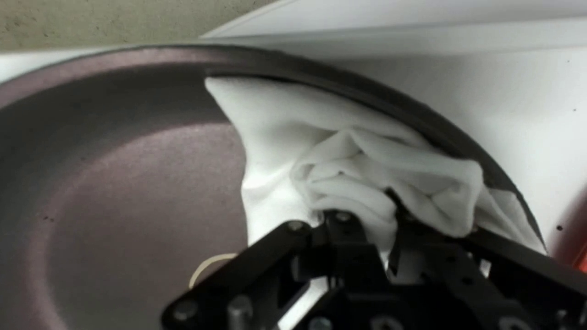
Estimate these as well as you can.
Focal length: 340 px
[request] What's the depth to point <307, 171>?
[A] 15.4 cm
[B] 3.0 cm
[C] 5.2 cm
[D] 9.0 cm
[reply] A
[request] Depth comparison between point <252, 288> and the towel located at <274, 133>: which is farther?
[A] point <252, 288>
[B] the towel located at <274, 133>
[reply] B
[request] Is point <401, 217> at a shallower depth than point <509, 137>?
[A] Yes
[B] No
[reply] A
[request] Looking from the camera, how much further away is point <439, 51> than point <377, 127>?
[A] 2.5 cm
[B] 1.2 cm
[reply] A
[request] Is the gap between the camera and point <254, 70> smaller than 6 cm?
[A] Yes
[B] No
[reply] B
[request] How long would a straight line from the towel located at <274, 133> to point <307, 171> be?
[A] 2.3 cm
[B] 4.3 cm
[reply] A
